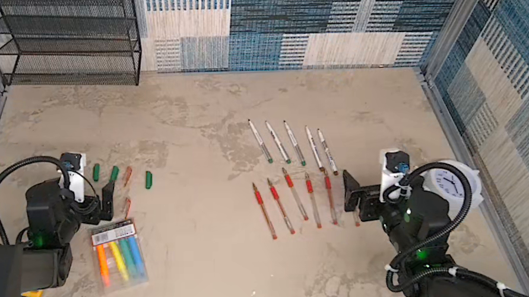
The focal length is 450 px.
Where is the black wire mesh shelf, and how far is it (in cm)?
(76, 7), 110.3 cm
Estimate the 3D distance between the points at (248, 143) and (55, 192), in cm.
49.1
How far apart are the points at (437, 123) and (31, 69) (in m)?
1.07
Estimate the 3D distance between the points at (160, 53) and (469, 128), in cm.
79.9
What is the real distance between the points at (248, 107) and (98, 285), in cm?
55.7
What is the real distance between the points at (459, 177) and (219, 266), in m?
0.46
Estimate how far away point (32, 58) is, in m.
1.21
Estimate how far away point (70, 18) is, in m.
1.11
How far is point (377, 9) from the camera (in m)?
1.12
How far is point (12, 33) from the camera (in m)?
1.12
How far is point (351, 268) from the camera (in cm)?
89.3
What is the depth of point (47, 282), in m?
0.66
